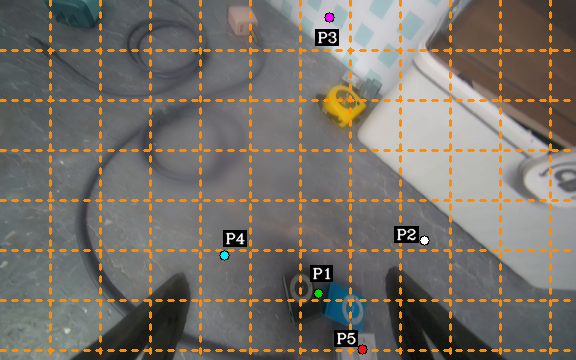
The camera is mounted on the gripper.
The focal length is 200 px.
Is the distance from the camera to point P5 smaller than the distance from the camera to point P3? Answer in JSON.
{"answer": true}
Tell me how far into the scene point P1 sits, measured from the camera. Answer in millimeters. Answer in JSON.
{"answer_mm": 205}
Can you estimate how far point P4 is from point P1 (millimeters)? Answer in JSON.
{"answer_mm": 102}
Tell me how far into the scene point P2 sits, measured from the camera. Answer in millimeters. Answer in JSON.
{"answer_mm": 266}
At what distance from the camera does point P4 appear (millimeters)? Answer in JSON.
{"answer_mm": 199}
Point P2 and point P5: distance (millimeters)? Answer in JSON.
{"answer_mm": 156}
